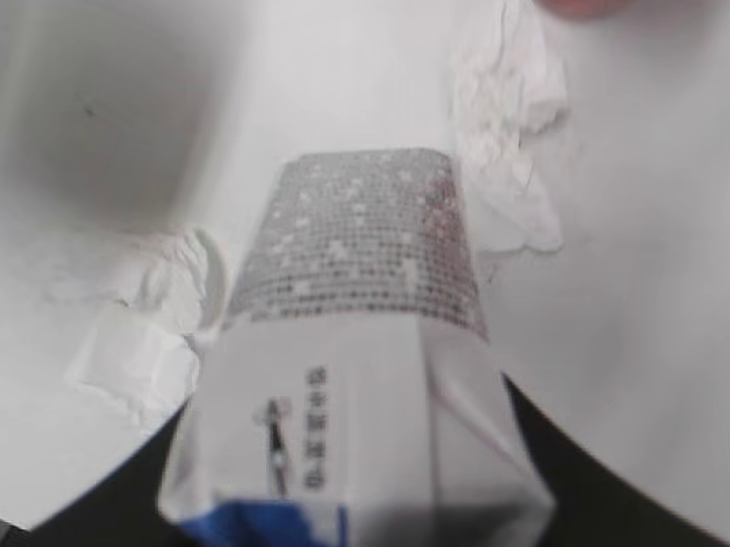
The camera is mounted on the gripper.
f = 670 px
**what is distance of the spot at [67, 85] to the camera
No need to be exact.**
317 mm

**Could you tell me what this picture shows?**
A blurry close-up shows a pale package with a grid-like printed panel and dark markings at the gripper, above a white surface with crumpled white tissue-like pieces on it.

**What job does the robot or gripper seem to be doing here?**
Picking up or moving a package, apparently while clearing a surface

